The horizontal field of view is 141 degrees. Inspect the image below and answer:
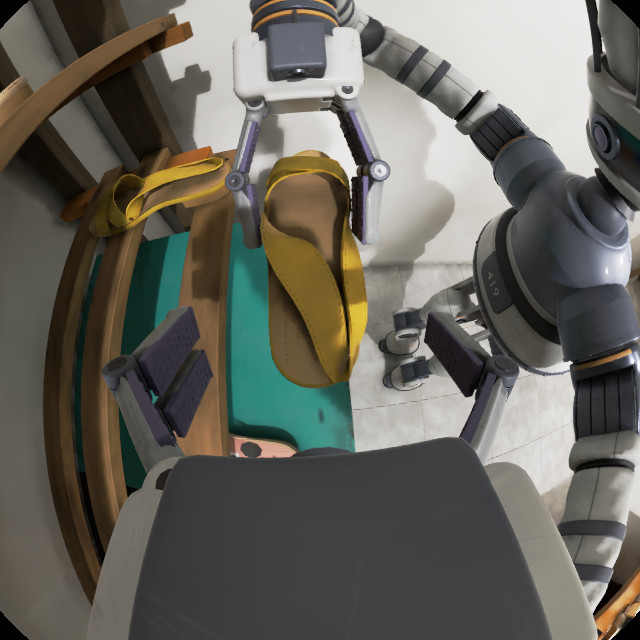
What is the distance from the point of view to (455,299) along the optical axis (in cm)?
64.6

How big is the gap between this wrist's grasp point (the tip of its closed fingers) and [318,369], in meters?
0.04

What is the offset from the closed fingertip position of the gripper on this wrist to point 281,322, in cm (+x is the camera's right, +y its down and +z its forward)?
(-2.3, -0.6, 4.0)

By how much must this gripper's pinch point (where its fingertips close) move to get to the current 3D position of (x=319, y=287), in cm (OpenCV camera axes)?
(0.3, -2.9, 3.2)

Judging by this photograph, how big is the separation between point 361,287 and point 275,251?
0.06m

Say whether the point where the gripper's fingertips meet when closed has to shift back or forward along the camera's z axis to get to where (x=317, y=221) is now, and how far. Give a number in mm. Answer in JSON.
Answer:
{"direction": "forward", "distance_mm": 77}

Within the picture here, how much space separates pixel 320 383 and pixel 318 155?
22.5 cm

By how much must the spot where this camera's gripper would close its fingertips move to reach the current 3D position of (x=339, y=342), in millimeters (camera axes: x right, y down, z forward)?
(15, 6, 33)

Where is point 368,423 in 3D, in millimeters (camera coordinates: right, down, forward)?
(223, 476, 1121)

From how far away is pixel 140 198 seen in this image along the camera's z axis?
0.24 m

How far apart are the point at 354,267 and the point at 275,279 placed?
0.186 feet

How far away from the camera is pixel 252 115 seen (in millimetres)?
135

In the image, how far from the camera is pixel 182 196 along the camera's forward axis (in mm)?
251

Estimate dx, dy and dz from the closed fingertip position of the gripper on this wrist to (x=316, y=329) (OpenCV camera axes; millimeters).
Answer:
(1, -2, 30)

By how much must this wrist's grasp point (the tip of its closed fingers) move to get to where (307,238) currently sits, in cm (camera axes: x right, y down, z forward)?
(-0.7, -7.3, 6.7)

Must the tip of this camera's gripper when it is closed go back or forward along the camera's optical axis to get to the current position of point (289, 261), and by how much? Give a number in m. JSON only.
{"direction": "forward", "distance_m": 0.032}

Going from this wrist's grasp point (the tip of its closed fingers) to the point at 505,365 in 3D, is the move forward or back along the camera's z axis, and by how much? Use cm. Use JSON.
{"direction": "back", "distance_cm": 5.0}

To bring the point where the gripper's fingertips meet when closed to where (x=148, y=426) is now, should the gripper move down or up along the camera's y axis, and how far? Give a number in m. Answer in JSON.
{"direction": "down", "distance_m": 0.019}

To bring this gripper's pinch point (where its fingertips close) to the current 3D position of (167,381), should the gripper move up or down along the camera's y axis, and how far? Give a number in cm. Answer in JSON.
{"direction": "down", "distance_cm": 1.7}

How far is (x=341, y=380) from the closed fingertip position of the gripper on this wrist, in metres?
0.04
